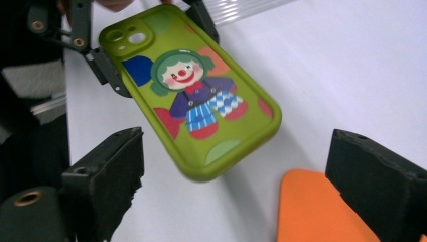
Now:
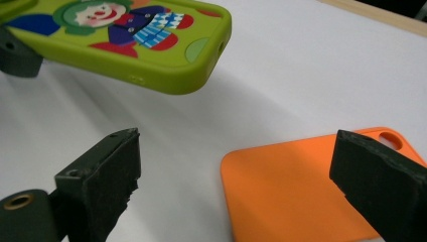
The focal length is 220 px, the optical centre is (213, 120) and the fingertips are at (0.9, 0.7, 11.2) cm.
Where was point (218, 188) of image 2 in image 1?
[274, 192]
